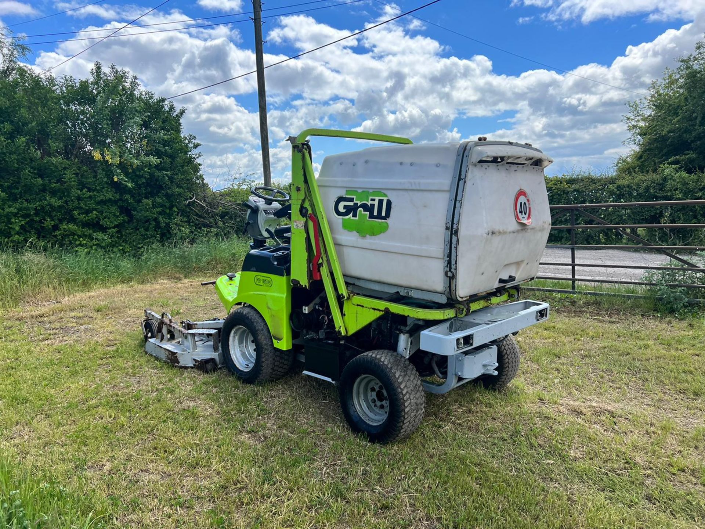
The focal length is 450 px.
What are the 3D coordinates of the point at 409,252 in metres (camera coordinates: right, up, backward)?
(0.37, 0.08, -2.93)

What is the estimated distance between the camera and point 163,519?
8.20 ft

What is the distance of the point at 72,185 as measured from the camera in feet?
32.4

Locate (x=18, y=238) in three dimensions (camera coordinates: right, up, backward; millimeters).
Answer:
(-6840, 531, -9266)

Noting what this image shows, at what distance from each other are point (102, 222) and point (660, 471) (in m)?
10.9

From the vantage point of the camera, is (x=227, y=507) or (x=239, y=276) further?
(x=239, y=276)

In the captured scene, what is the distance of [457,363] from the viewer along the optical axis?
10.4 ft

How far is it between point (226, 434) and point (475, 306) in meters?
2.04

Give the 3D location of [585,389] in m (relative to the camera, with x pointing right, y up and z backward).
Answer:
(2.06, -1.10, -3.99)

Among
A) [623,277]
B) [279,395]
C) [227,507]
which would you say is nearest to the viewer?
[227,507]

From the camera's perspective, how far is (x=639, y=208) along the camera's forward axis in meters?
13.3

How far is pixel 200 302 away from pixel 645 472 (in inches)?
256

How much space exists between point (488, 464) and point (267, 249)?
8.57 feet

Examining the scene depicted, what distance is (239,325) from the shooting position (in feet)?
13.7

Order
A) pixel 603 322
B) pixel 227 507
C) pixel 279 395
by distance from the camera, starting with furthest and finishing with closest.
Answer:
pixel 603 322, pixel 279 395, pixel 227 507

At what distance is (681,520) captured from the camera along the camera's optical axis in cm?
243

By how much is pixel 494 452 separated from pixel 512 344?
113cm

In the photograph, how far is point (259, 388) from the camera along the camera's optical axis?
4.02 meters

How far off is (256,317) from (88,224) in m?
8.18

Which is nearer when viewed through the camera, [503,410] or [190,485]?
[190,485]

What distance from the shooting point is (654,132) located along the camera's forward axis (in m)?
17.6

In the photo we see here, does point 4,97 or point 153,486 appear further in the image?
point 4,97

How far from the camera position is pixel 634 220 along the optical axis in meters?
13.3
